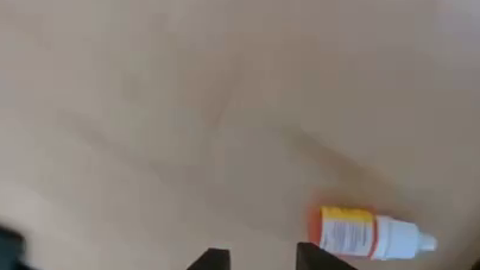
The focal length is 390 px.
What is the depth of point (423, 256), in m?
0.158
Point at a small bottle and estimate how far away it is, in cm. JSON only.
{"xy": [352, 232], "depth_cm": 14.7}
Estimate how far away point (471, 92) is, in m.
0.125
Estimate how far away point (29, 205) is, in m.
0.174
